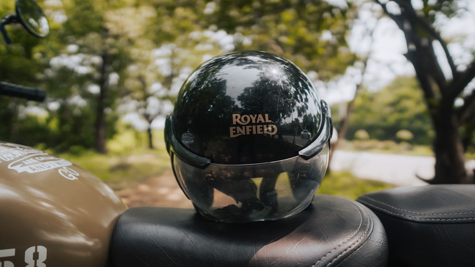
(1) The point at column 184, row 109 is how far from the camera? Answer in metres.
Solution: 0.527 metres
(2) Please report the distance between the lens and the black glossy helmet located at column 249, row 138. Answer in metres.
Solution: 0.483 metres
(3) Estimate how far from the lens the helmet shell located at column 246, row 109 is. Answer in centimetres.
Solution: 48.8 centimetres
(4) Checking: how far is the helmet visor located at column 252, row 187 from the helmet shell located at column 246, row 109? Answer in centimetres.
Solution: 11.4 centimetres
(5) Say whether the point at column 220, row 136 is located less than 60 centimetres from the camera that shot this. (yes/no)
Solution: yes
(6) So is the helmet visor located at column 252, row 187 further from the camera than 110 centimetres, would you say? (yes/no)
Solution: no
